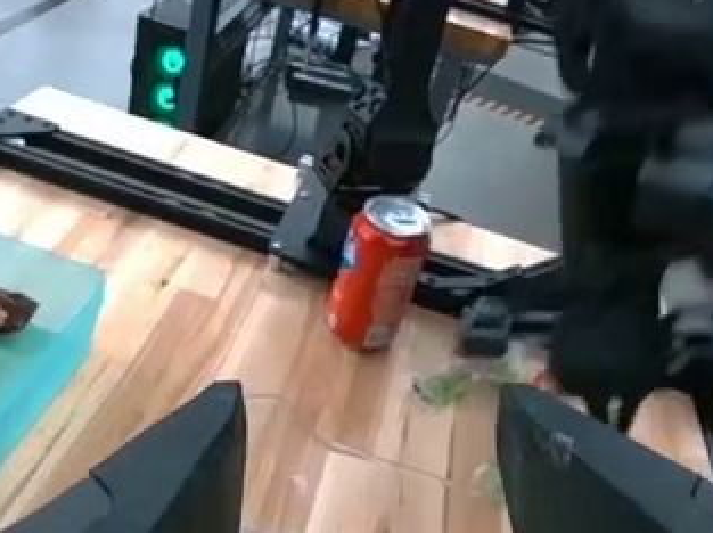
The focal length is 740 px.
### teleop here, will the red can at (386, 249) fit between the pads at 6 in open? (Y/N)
Y

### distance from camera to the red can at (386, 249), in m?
0.576 m

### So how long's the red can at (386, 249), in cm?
13.3 cm

